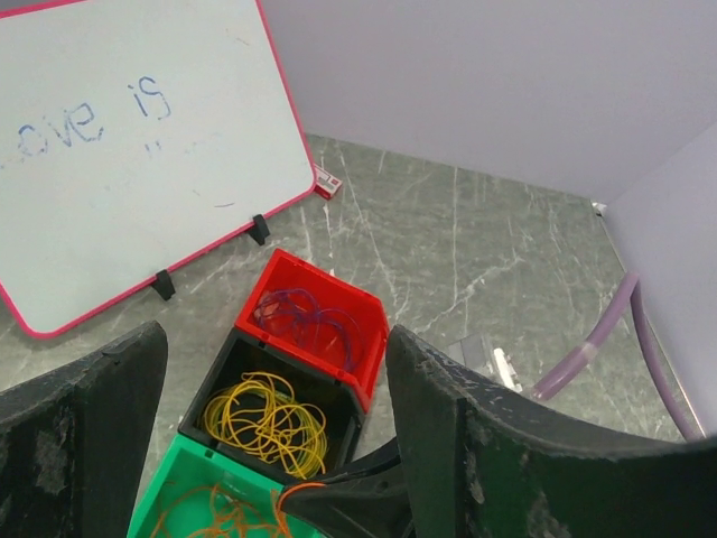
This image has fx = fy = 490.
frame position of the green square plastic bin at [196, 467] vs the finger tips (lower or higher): lower
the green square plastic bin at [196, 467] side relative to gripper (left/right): left
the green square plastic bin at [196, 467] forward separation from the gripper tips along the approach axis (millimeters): 61
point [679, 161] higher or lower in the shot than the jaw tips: higher
